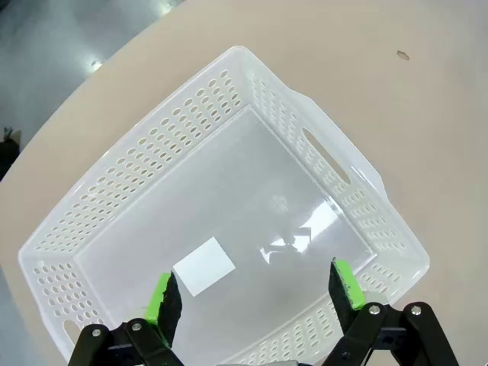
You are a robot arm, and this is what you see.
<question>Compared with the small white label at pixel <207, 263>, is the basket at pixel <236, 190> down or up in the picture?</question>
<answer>up</answer>
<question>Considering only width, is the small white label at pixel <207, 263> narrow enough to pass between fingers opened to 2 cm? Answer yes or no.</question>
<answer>no</answer>
